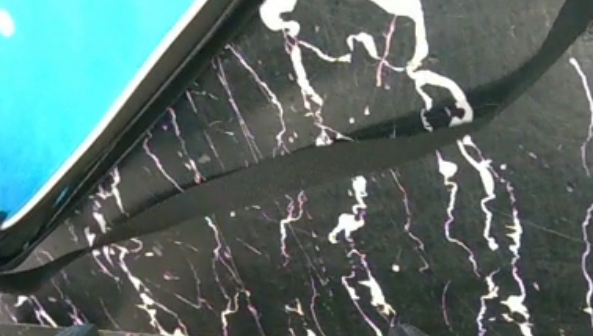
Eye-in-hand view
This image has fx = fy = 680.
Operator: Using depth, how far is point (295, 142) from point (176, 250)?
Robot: Around 11cm
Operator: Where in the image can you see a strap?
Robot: (336, 149)
